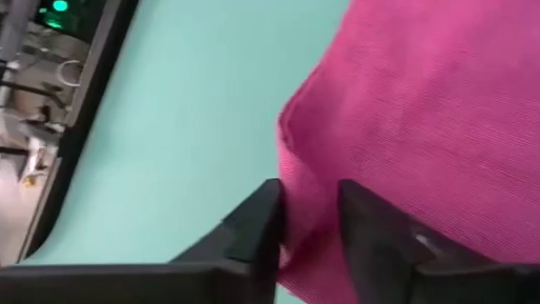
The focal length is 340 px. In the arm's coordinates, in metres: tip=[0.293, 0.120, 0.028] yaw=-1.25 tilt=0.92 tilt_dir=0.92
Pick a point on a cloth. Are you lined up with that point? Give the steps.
Cloth: pixel (448, 108)
Going straight down, the gripper lands at: (308, 196)
Error right in the image ≈ 0.041 m
Error up in the image ≈ 0.032 m
Image right, in the arm's axes = (cos(yaw), sin(yaw)) = (cos(-1.25), sin(-1.25)) = (0.315, -0.949)
Image up, in the arm's axes = (-sin(yaw), cos(yaw)) = (0.949, 0.315)
Move = error right × image right + error up × image up = 0.041 × (0.315, -0.949) + 0.032 × (0.949, 0.315) = (0.043, -0.029) m
New position = tip + move = (0.293, 0.120) + (0.043, -0.029) = (0.336, 0.091) m
Length of the move = √(0.043² + (-0.029)²) = 0.052 m
Lined up (within 0.02 m)? 0.052 ≥ 0.02, so no
